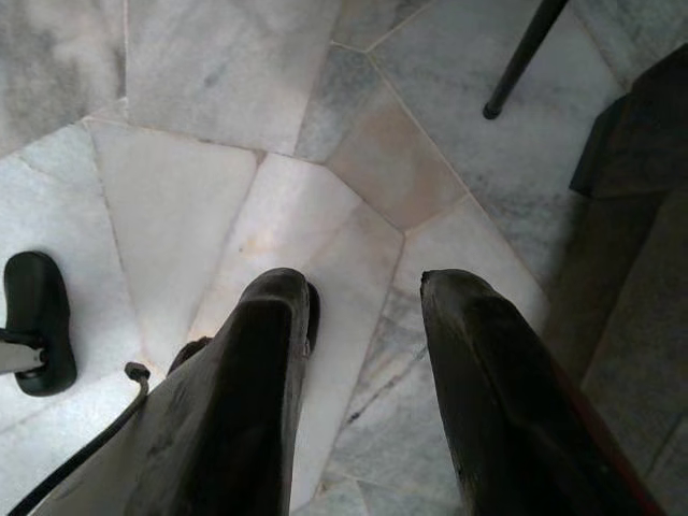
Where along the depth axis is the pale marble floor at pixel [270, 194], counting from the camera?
0.625 m.
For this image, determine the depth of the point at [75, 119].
0.600 m.
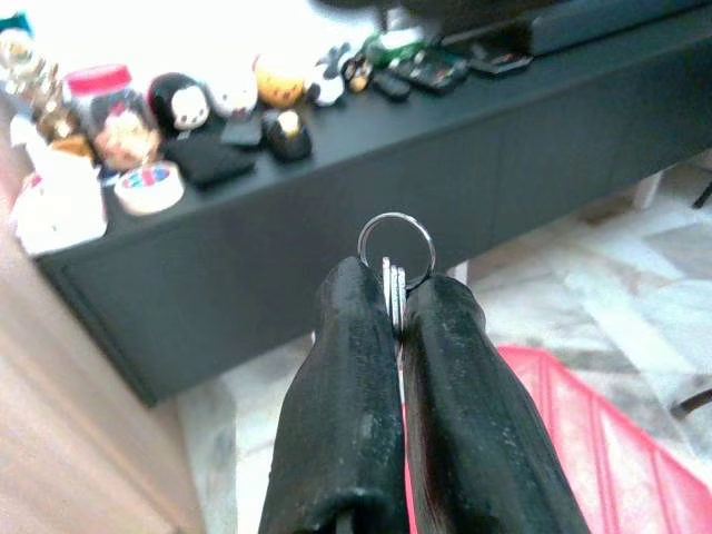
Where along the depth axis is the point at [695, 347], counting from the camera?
1.035 m.
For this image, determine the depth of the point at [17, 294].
0.521 m.
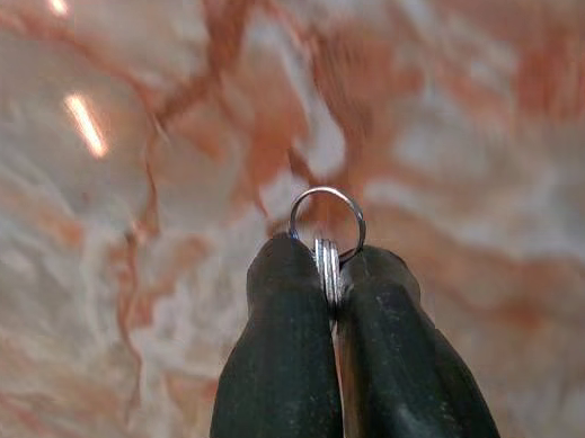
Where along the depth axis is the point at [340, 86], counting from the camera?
0.192 m.
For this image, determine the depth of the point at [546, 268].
0.217 m.
